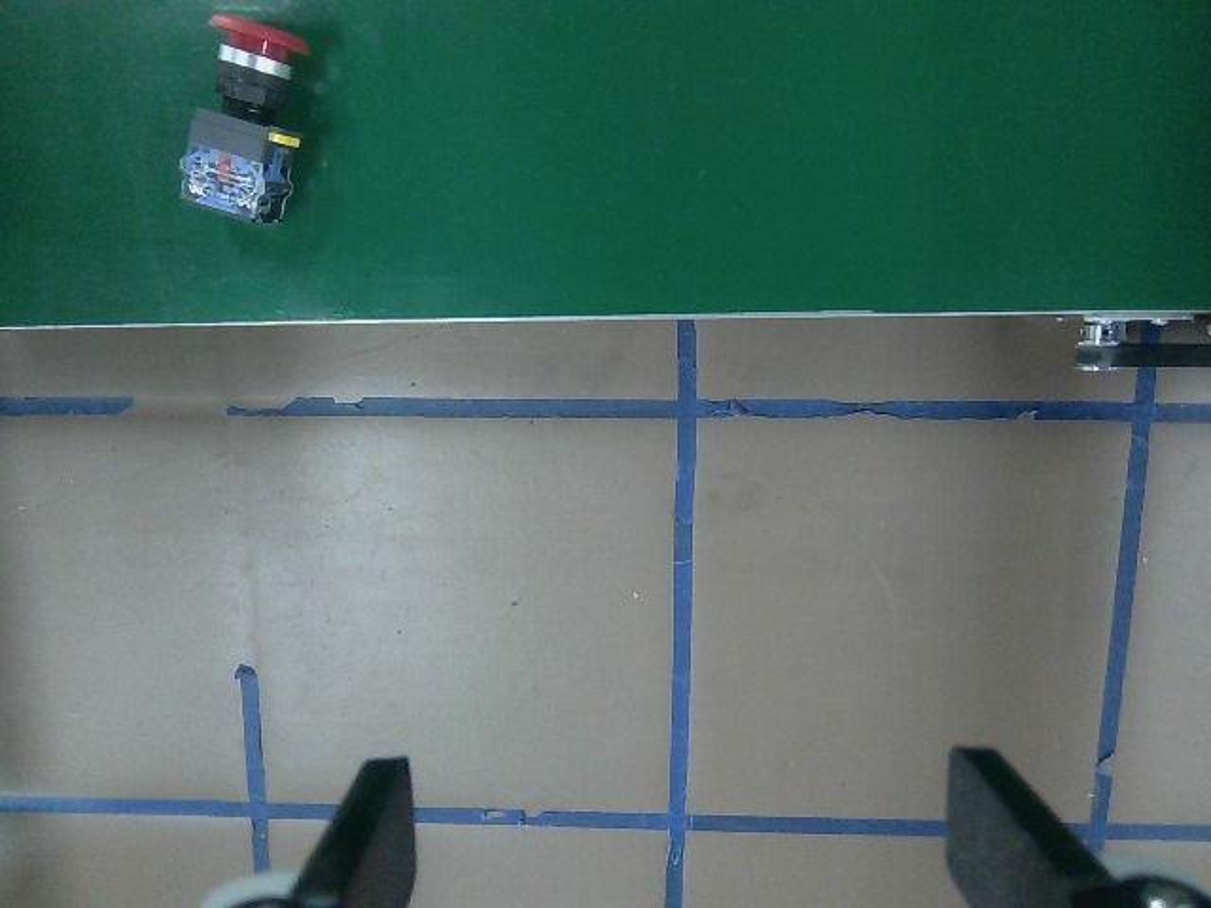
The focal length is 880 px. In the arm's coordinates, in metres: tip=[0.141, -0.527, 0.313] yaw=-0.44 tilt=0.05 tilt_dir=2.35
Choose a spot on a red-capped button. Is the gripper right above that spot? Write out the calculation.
Red-capped button: pixel (250, 36)
Where the gripper would land: (658, 503)
Gap right in the picture ≈ -0.169 m
Gap up in the picture ≈ 0.216 m
Picture right, in the arm's axes = (cos(yaw), sin(yaw)) = (cos(-0.44), sin(-0.44)) = (0.905, -0.426)
Picture up, in the arm's axes = (-sin(yaw), cos(yaw)) = (0.426, 0.905)
Move = gap right * picture right + gap up * picture up = -0.169 * (0.905, -0.426) + 0.216 * (0.426, 0.905) = (-0.061, 0.267) m
New position = tip + move = (0.141, -0.527) + (-0.061, 0.267) = (0.080, -0.260) m
Distance to move = sqrt((-0.061)^2 + 0.267^2) = 0.274 m
Lined up (within 0.02 m)? 0.274 >= 0.02, so no
